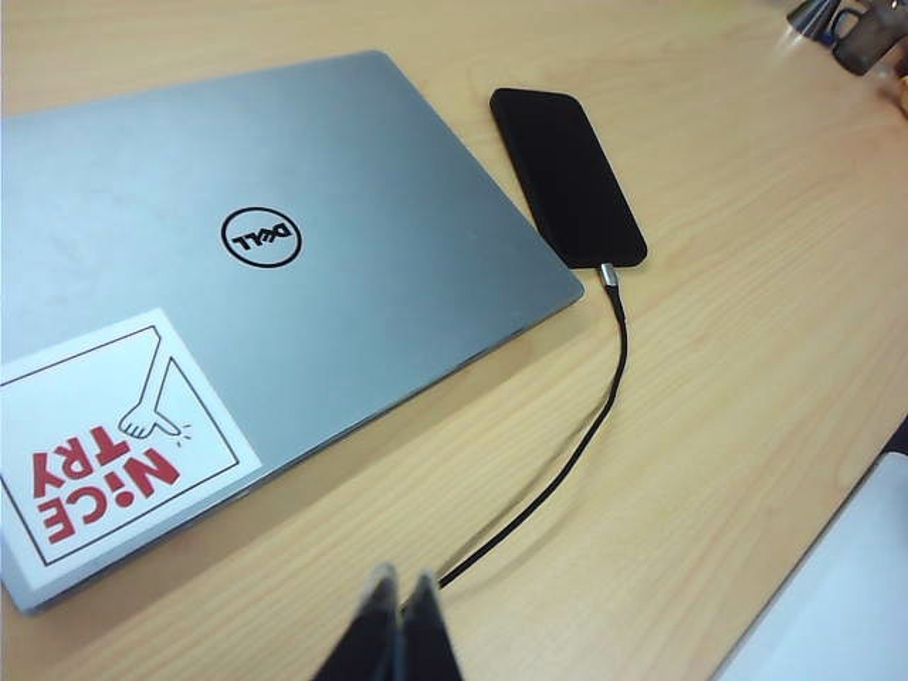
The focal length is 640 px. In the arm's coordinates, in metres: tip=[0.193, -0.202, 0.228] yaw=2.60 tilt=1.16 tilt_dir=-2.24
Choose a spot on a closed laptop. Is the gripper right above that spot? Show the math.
Closed laptop: pixel (257, 284)
Going straight down, the gripper lands: below the picture
Error right in the picture ≈ -0.052 m
Error up in the picture ≈ 0.189 m
Picture right, in the arm's axes = (cos(yaw), sin(yaw)) = (cos(2.60), sin(2.60)) = (-0.857, 0.516)
Picture up, in the arm's axes = (-sin(yaw), cos(yaw)) = (-0.516, -0.857)
Move = error right * picture right + error up * picture up = -0.052 * (-0.857, 0.516) + 0.189 * (-0.516, -0.857) = (-0.053, -0.189) m
Target = tip + move = (0.193, -0.202) + (-0.053, -0.189) = (0.140, -0.391) m
Length of the move = sqrt((-0.053)^2 + (-0.189)^2) = 0.196 m
Lined up (within 0.02 m)? 0.196 >= 0.02, so no
